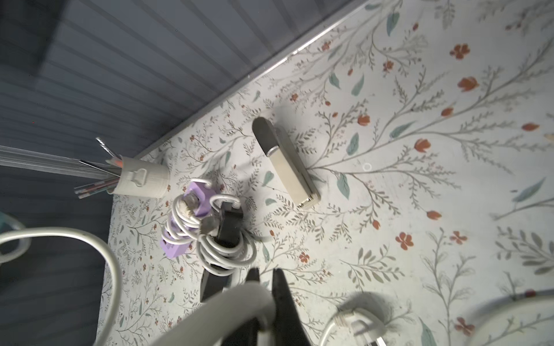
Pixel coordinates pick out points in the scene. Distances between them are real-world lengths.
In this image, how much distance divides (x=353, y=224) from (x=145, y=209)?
1.935 ft

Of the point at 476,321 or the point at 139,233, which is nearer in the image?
the point at 476,321

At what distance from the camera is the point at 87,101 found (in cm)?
46.6

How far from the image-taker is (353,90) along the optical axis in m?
0.284

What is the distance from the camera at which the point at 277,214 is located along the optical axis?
32.1 centimetres

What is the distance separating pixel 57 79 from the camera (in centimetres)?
40.2

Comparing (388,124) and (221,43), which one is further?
(221,43)

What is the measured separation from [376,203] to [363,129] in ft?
0.309

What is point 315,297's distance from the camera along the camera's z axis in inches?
10.36

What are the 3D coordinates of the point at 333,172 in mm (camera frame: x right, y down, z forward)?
(94, 3, 280)

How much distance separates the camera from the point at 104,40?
0.342m

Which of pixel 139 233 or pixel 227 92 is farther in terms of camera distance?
pixel 139 233

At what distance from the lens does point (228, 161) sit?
16.26 inches

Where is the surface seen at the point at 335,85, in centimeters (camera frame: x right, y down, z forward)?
(10.4, -12.2, 30.2)

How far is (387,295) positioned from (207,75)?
48.0cm

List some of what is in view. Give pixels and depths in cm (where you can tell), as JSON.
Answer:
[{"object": "cord", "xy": [237, 302]}, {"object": "plug", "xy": [357, 326], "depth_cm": 21.4}]

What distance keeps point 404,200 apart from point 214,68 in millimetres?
416

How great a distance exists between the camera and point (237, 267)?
289mm
